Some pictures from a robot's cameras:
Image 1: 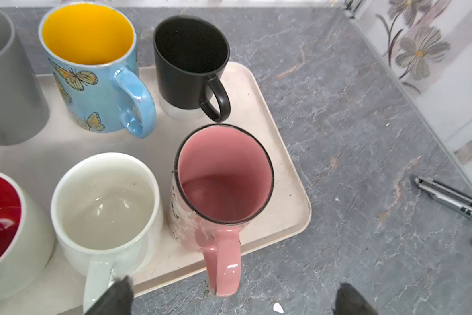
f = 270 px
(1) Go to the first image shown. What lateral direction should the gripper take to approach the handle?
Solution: left
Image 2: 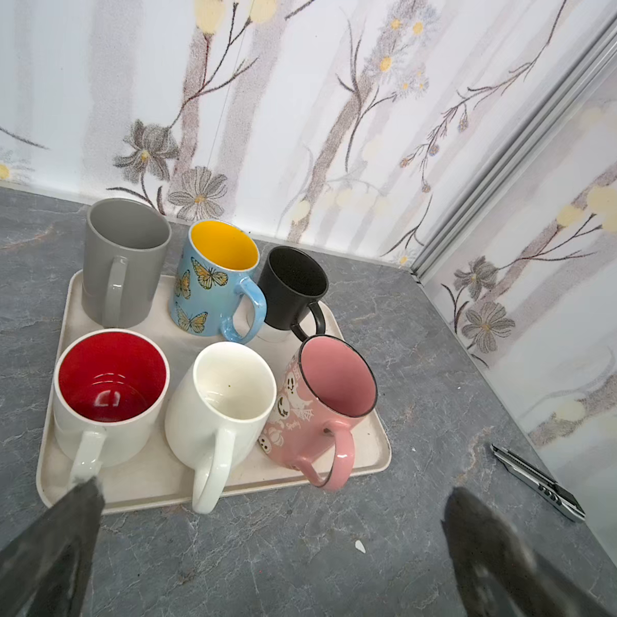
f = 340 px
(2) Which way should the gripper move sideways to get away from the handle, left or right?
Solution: right
